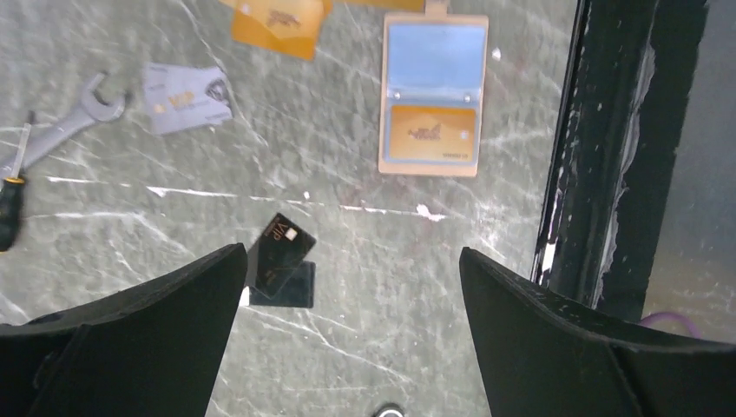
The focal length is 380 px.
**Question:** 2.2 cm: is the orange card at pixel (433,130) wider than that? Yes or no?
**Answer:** yes

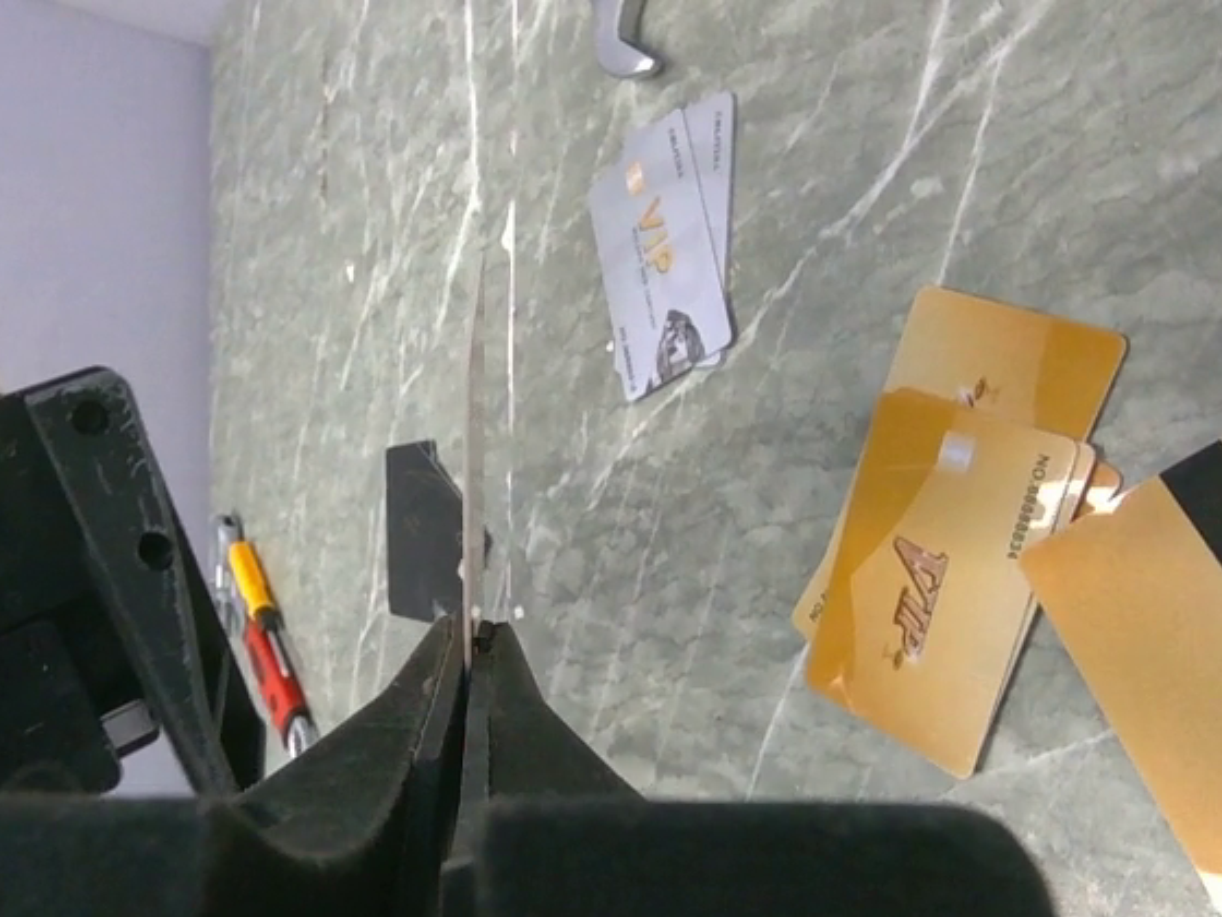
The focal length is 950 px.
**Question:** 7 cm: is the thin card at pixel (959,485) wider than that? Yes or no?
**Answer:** no

